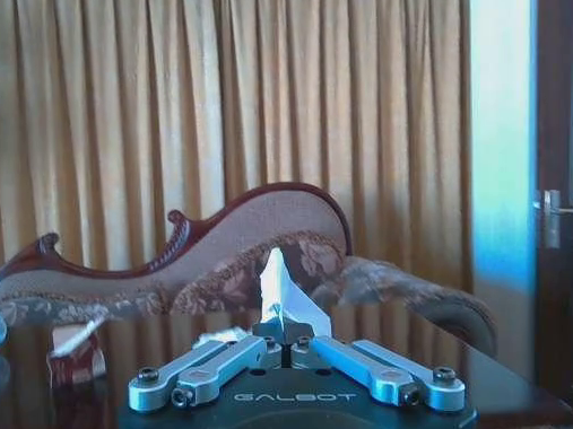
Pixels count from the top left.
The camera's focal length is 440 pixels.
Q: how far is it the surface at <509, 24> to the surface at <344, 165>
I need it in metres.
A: 1.06 m.
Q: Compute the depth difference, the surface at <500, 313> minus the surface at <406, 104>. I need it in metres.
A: -0.58 m.
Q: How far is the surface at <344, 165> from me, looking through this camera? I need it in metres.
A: 2.69 m.
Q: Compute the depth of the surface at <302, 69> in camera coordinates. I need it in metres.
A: 2.63 m.
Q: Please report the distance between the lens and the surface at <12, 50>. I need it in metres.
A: 2.31 m.
